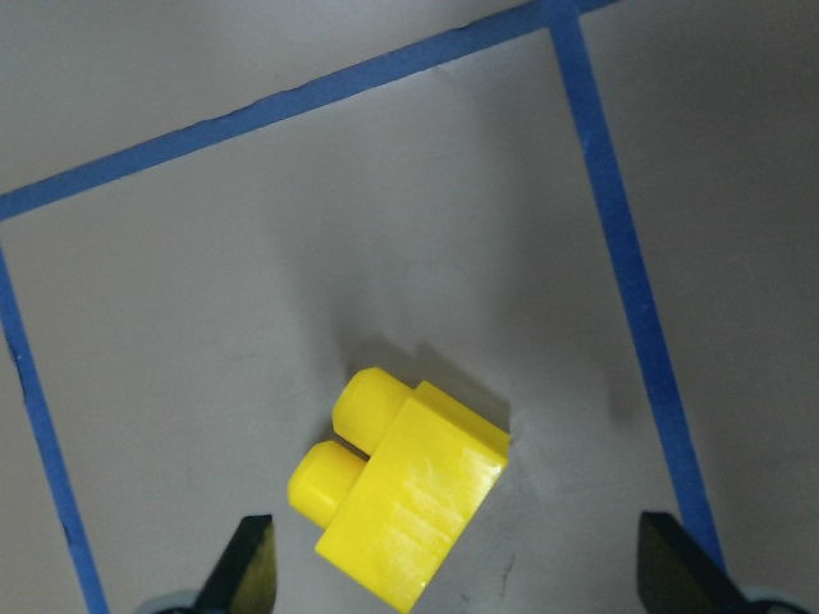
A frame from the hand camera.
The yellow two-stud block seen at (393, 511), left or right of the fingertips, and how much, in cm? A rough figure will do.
My estimate is 2 centimetres to the left.
